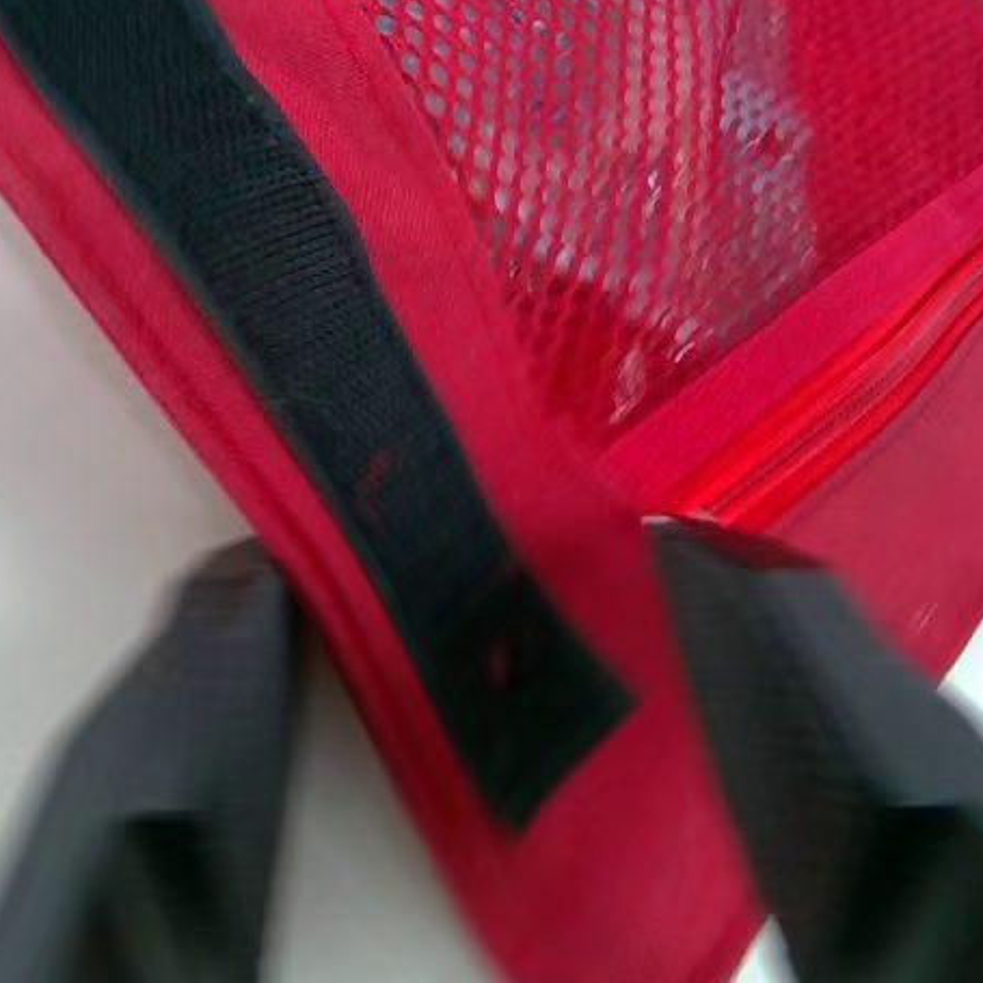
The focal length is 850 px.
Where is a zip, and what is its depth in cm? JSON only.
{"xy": [798, 443], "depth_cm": 11.9}
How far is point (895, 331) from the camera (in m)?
0.13
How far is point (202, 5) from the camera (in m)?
0.09
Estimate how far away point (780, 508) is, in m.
0.12
